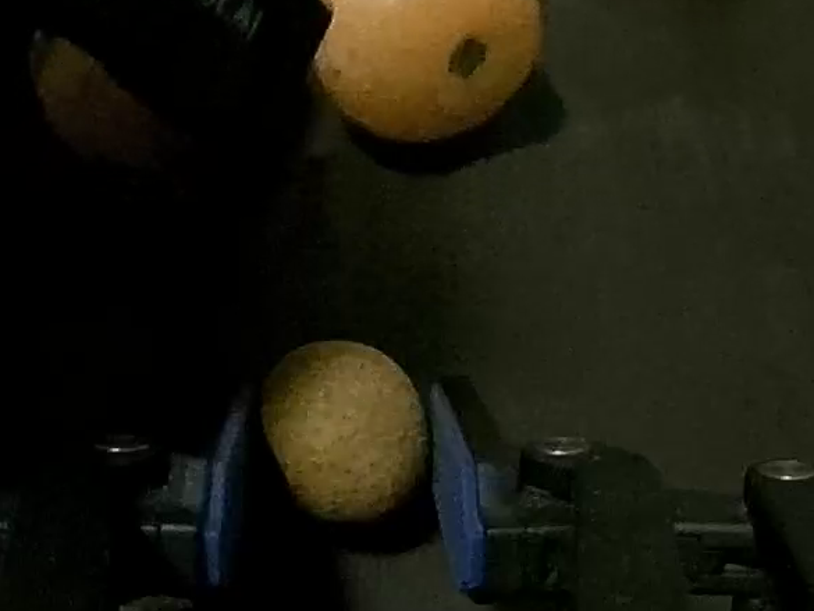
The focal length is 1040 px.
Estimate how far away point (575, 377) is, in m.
0.19
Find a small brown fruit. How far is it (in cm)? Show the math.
Pixel: (344, 426)
Edges: (309, 343), (388, 515)
Size in pixels = √((388 - 309)² + (515 - 343)²) = 189 px
Physical size ≈ 2.7 cm
Distance from the camera = focal length · physical size / size in pixels = 1040 · 2.7 / 189 = 14.9 cm
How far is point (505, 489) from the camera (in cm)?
10.8
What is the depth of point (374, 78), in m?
0.20
